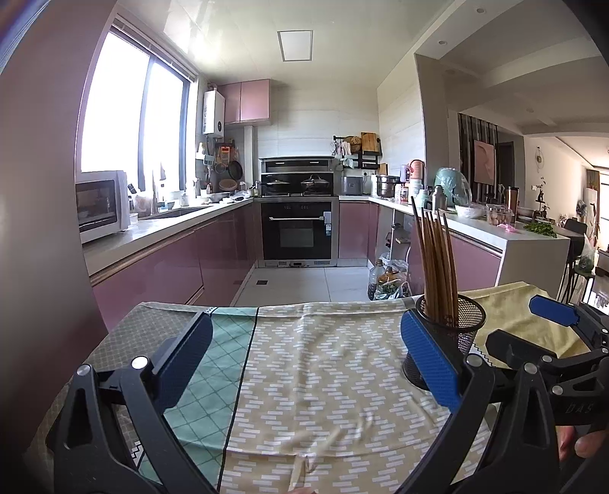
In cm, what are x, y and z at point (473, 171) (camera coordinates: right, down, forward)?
(266.5, -118.7, 290.0)

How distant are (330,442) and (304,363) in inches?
4.91

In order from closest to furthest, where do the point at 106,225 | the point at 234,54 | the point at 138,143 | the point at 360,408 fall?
the point at 360,408 < the point at 106,225 < the point at 138,143 < the point at 234,54

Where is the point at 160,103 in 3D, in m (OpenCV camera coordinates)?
(-1.316, -1.283, 1.510)

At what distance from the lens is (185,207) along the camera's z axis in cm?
169.6

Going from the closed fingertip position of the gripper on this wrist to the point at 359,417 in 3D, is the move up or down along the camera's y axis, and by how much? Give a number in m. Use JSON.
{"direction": "down", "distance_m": 0.145}

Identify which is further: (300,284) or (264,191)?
(264,191)

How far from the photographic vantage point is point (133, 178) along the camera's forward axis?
1.322 metres

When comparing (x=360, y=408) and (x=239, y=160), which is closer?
(x=360, y=408)

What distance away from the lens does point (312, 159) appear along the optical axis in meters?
2.738

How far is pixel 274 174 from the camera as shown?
106.04 inches

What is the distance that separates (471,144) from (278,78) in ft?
10.001

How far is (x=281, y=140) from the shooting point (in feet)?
9.066

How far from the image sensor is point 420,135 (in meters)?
1.677

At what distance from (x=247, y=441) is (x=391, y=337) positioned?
0.254m

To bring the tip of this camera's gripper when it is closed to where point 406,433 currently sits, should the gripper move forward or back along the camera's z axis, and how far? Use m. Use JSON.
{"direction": "forward", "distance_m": 0.033}

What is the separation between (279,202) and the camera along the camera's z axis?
243.4cm

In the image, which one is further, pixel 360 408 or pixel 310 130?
pixel 310 130

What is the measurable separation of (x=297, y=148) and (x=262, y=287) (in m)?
1.775

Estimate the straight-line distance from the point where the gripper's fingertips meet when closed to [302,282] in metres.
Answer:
2.147

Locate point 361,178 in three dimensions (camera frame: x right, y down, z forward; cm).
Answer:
(61.9, -77.0, 251.7)

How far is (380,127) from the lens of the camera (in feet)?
8.738

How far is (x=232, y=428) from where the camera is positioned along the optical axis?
0.576 ft

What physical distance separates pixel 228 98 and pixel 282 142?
0.929 metres

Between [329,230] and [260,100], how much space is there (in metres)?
1.764

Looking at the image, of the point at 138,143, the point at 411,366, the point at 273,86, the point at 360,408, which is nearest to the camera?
the point at 360,408

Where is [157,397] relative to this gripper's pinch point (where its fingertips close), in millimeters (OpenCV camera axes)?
(-48, 15, -78)
